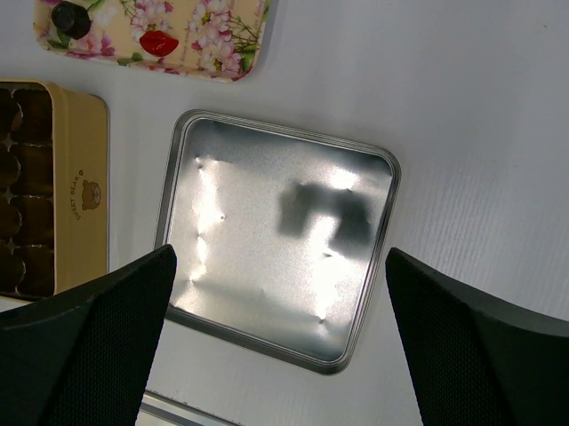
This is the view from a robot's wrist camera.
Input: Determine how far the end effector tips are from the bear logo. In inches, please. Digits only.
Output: 9.0
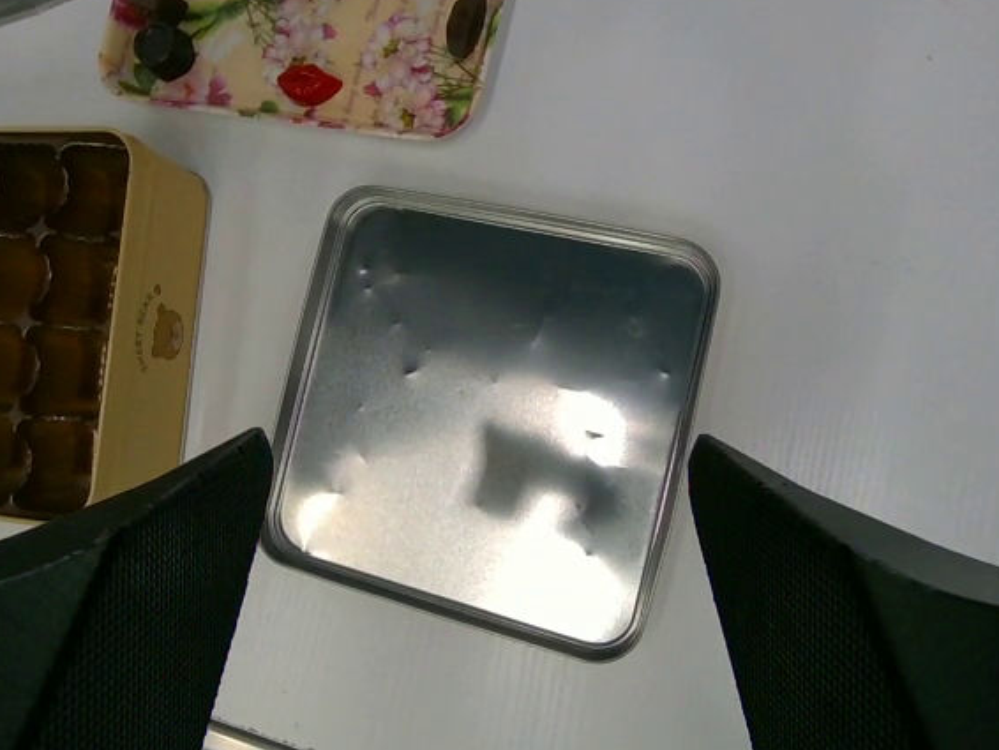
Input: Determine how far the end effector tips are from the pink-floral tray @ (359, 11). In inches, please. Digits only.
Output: 11.3
